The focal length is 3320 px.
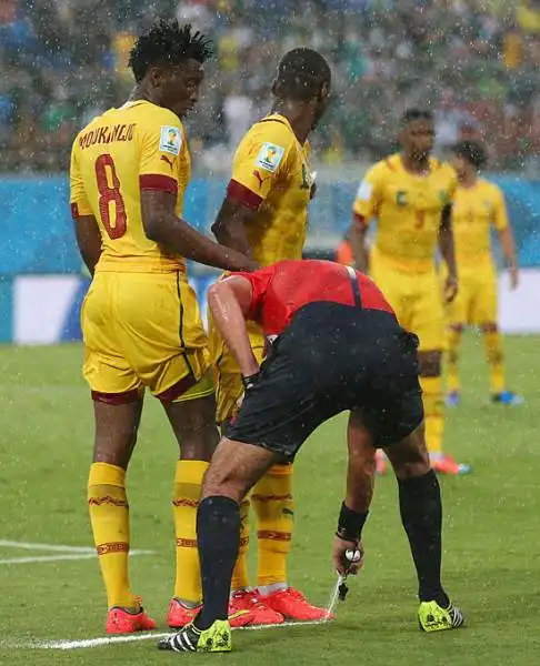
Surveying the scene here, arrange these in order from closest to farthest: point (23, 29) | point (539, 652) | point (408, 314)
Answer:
point (539, 652) → point (408, 314) → point (23, 29)

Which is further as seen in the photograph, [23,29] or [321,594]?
[23,29]

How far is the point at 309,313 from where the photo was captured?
1099 cm

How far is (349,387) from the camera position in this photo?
10.9m

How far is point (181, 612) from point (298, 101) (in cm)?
222

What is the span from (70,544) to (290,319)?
7102 millimetres

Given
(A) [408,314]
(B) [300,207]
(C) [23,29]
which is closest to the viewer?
(B) [300,207]

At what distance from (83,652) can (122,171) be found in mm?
1930

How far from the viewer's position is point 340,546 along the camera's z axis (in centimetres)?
1220

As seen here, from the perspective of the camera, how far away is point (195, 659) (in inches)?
416

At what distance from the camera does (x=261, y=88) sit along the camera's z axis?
4234 cm

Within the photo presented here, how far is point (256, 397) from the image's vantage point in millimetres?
10844

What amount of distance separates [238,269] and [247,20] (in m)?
31.8

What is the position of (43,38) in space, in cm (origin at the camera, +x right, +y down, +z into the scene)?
(-283, -370, 4156)

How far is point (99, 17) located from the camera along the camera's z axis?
136 ft

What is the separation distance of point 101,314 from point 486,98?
32.8 m

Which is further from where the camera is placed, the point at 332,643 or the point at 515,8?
the point at 515,8

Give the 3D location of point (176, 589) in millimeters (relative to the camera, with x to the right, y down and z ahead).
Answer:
(-347, 951, 12266)

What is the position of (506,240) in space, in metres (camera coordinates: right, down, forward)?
(2.22, -0.87, 31.25)

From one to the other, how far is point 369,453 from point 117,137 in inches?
60.6

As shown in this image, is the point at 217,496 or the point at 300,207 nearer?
the point at 217,496

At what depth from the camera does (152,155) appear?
11914mm

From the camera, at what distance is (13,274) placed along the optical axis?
38.5 metres
